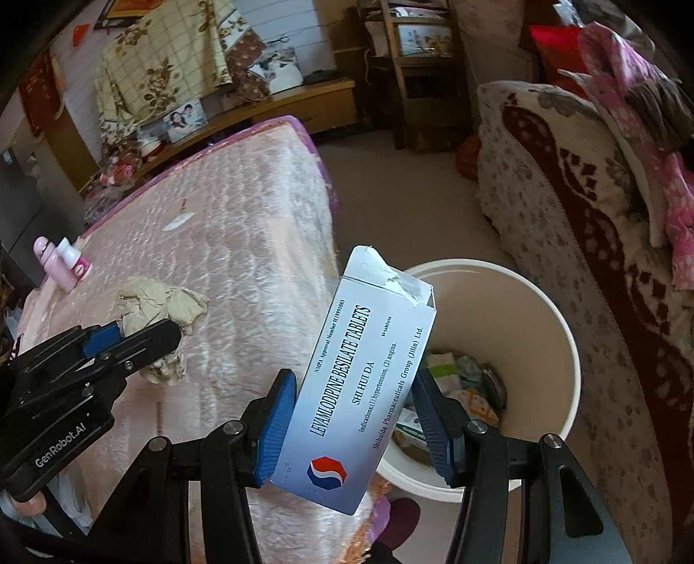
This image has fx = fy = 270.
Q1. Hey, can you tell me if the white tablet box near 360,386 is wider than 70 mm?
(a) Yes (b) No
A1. (b)

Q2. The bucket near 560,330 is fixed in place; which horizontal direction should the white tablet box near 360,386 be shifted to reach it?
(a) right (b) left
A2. (a)

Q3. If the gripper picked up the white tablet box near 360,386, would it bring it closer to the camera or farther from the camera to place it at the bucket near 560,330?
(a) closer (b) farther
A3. (b)

